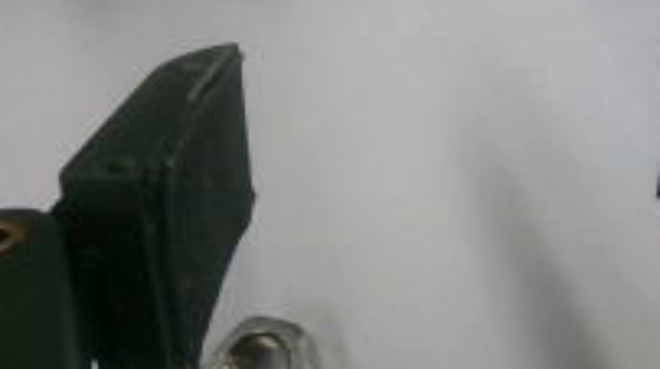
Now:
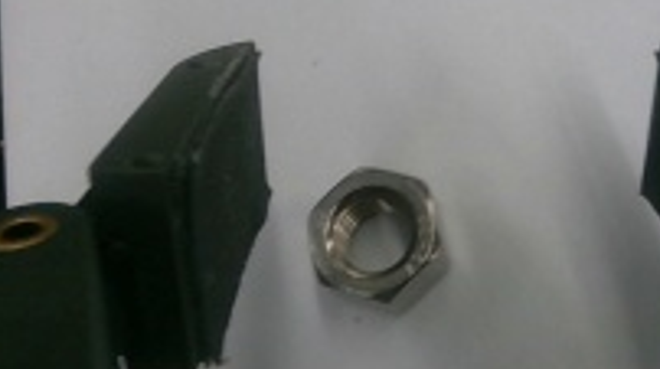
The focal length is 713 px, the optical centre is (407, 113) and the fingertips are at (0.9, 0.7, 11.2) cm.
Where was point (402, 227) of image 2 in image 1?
[284, 360]
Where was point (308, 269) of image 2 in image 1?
out of view
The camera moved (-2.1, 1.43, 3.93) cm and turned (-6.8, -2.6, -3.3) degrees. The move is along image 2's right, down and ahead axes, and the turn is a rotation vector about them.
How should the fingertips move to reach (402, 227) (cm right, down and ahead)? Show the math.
Match in image 1: (284, 360)
Lens distortion: small
With the camera's turn undone = (284, 360) rotated by (6.8, 2.6, 3.3) degrees = (309, 261)
Shift in x = 309 - 402 = -93 px
Pixels from centre = 309 - 407 = -98 px
Depth = (focal length * move right - pixels from centre * move ahead) / shift = (713 * (-2.1) - (-98) * 3.93) / (-93) = (-1497.3 - (-385.14)) / (-93) = -1112.16 / (-93) = 12.0 cm
Right of the camera = (x - centre x) * depth / focal length = (402 - 407) * 12.0 / 713 = -0.1 cm
Down from the camera = (y - centre y) * depth / focal length = (227 - 113) * 12.0 / 713 = 1.9 cm
Offset = (right, down, depth) - fingertips = (-0.1, 1.9, 12.0) - (0.9, 0.7, 11.2) = (-1.0, 1.2, 0.8) cm
Between the fingers? maybe
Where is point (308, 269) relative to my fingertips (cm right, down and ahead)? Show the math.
Match in image 1: out of view, so can't triangulate
Depth ≈ 12.6 cm
Right of the camera = (x - centre x) * depth / focal length = (308 - 407) * 12.6 / 713 = -1.7 cm
Down from the camera = (y - centre y) * depth / focal length = (269 - 113) * 12.6 / 713 = 2.8 cm
Offset = (right, down, depth) - fingertips = (-1.7, 2.8, 12.6) - (0.9, 0.7, 11.2) = (-2.6, 2.1, 1.4) cm
Between the fingers? no
